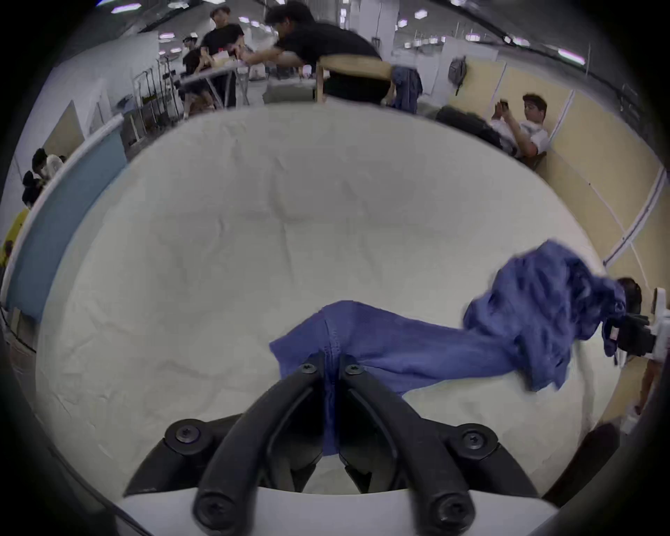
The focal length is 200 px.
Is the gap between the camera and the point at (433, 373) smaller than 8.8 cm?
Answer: No
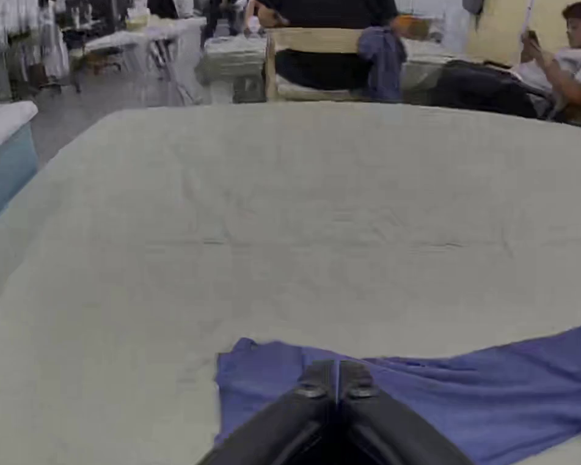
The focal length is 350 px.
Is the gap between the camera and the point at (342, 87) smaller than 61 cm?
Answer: No
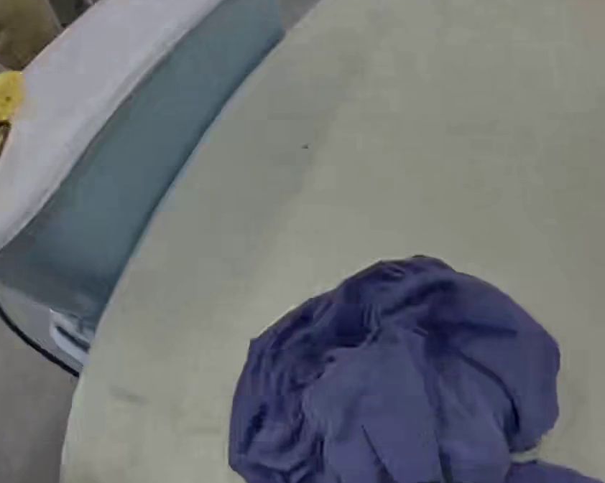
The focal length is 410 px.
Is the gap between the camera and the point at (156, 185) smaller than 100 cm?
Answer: Yes
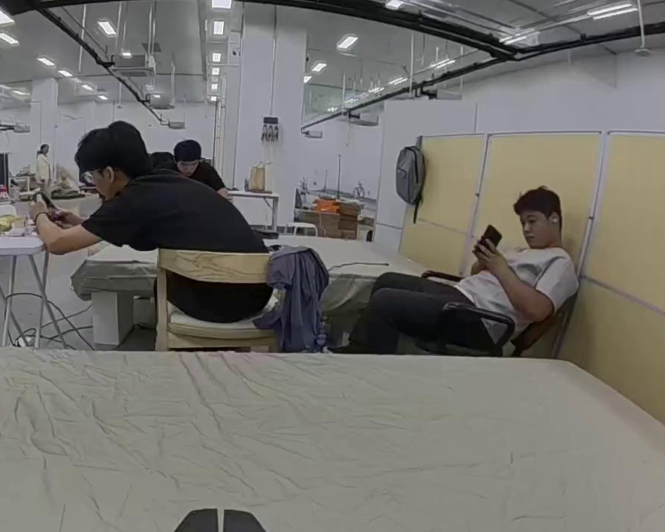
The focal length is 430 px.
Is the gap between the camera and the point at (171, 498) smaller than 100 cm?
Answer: Yes
